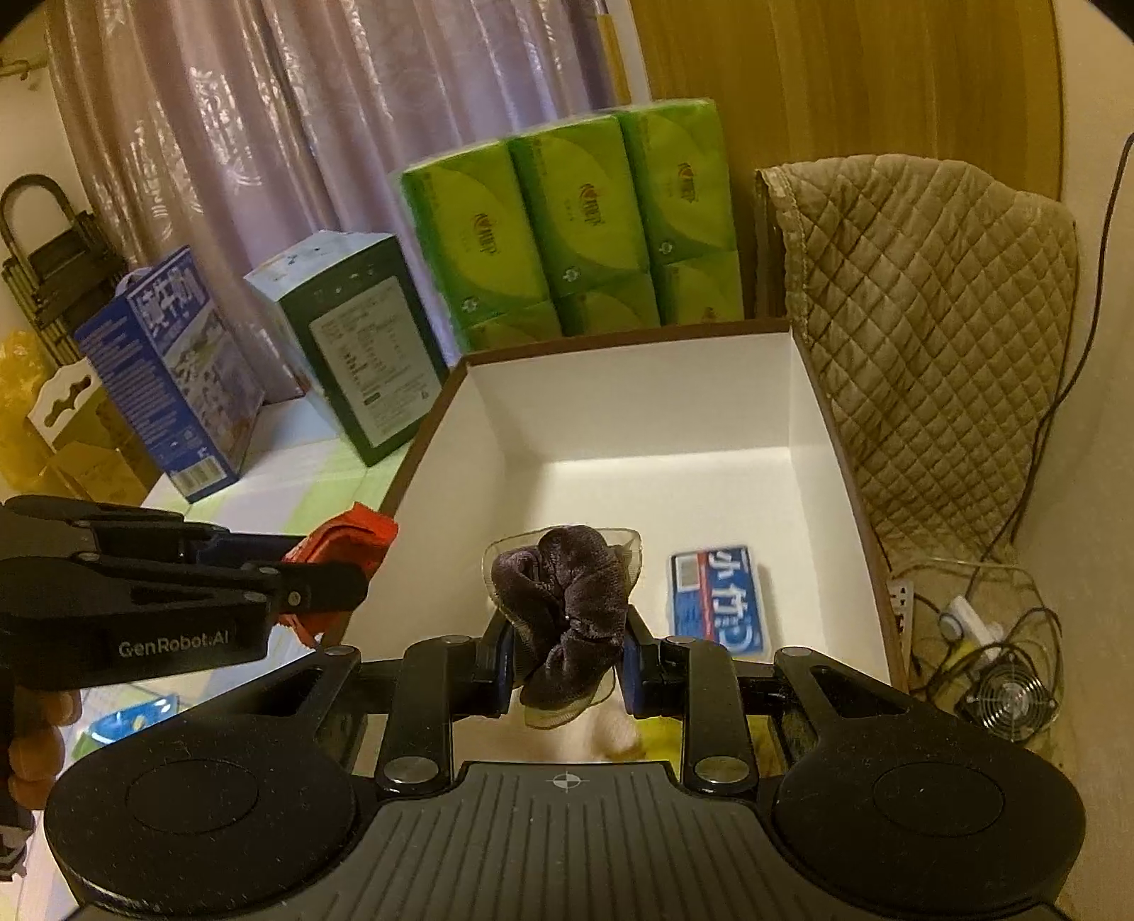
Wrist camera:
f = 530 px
Roughly how long would you say the brown velvet scrunchie near x=560, y=589 is? Answer: Approximately 4.2 cm
How wide should I open the fingers to get around the brown velvet scrunchie near x=560, y=589? Answer: Approximately 2.8 cm
In this picture, how far from the camera is the brown velvet scrunchie near x=560, y=589? Answer: Approximately 12.5 cm
